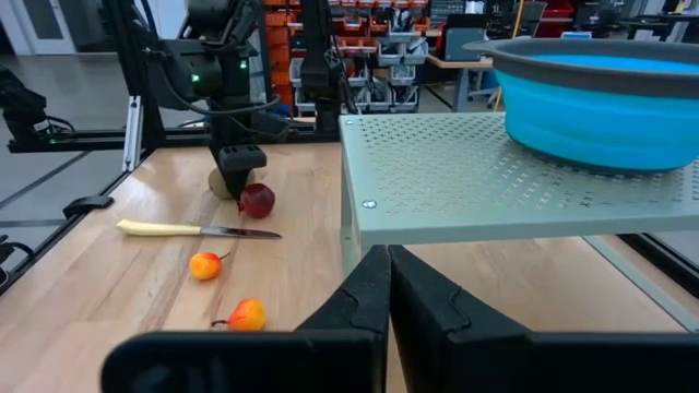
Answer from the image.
Input: I need to know which is nearer the camera, pixel (419, 175) or pixel (462, 107). Format: JSON
Output: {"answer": "pixel (419, 175)"}
Input: Depth estimate for pixel (78, 19), please. (in millimetres) Format: JSON
Output: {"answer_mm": 4515}
Input: How far does the camera sit from pixel (481, 319) (millimetres)? Format: JSON
Output: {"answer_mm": 61}
Input: Between pixel (101, 163) and pixel (606, 260), which is nearer the lens? Format: JSON
Output: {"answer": "pixel (606, 260)"}
Input: Please report the distance between the lens and pixel (439, 210). (in millimetres) Format: JSON
Output: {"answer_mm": 228}
